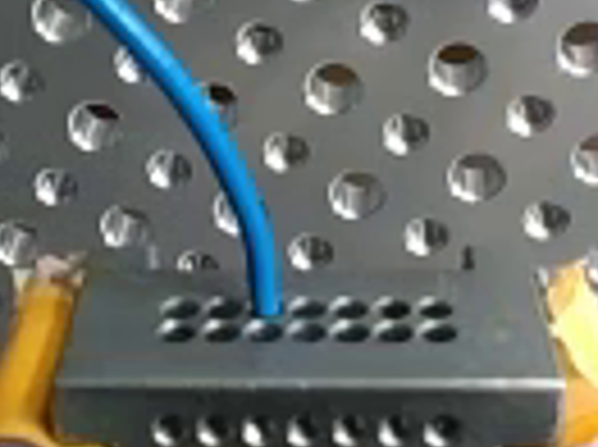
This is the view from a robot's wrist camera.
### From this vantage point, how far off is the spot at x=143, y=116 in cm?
Roughly 22.4 centimeters from the viewpoint.

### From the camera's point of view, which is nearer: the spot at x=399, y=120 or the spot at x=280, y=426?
The spot at x=280, y=426 is in front.

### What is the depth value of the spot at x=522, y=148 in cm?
It's about 22.2 centimeters away.

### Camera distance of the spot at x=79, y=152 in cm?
22.8 centimeters or so.

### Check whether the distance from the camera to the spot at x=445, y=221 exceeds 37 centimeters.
No

